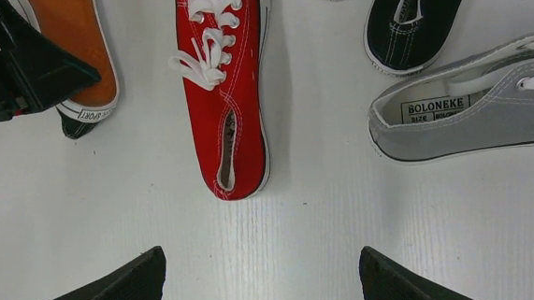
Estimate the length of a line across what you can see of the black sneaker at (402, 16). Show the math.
Actual size ≈ 5.8 cm
Edge pixels: (372, 6), (448, 31)
Size in pixels = √((448 − 372)² + (31 − 6)²) = 80 px
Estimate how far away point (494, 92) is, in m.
0.230
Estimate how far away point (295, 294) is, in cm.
34.2
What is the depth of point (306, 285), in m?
0.339
